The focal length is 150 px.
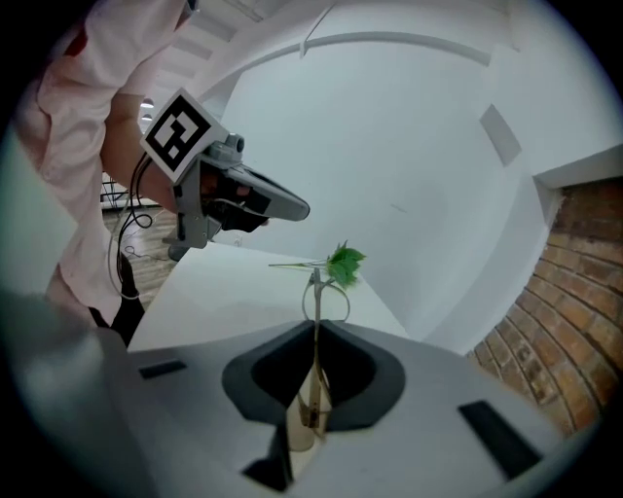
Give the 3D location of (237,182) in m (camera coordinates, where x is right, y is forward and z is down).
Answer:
(-0.085, 0.139, -0.070)

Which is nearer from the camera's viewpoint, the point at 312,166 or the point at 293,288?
the point at 293,288

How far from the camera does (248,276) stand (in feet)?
1.165

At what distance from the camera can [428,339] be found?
44.4cm

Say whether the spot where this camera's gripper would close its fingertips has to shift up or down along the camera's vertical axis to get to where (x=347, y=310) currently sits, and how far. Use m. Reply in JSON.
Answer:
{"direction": "down", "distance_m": 0.115}

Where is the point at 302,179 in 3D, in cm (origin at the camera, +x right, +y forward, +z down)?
(-7.9, 80.9, -39.9)

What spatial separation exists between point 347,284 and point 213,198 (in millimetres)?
442

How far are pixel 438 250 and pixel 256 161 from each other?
127.9 cm

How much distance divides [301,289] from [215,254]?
10.64 inches

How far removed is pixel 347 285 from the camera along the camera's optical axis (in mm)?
477

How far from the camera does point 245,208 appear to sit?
0.159 metres

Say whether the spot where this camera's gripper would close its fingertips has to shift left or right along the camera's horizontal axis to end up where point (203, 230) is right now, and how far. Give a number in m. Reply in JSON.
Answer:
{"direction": "left", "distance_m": 0.135}

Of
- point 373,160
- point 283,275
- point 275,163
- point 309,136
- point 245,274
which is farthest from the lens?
point 275,163

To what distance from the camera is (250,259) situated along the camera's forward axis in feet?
1.398

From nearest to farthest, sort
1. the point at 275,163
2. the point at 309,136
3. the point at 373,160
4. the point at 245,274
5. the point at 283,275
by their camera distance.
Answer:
the point at 245,274 < the point at 283,275 < the point at 373,160 < the point at 309,136 < the point at 275,163

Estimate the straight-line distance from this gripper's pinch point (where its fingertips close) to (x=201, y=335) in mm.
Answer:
218

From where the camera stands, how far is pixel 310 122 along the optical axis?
72.2 cm

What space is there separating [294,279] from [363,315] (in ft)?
0.712

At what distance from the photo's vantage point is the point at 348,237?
722mm

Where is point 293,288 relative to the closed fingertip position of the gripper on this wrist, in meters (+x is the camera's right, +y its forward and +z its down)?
(-0.052, 0.272, 0.056)

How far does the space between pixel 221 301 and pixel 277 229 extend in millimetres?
741

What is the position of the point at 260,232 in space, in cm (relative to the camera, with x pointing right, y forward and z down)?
(-41.6, 105.9, -11.0)

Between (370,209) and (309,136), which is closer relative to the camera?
(370,209)

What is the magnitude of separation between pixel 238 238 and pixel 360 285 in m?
1.125

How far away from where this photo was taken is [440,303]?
18.93 inches

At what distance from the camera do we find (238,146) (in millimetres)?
148

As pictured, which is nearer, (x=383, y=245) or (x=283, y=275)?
(x=283, y=275)
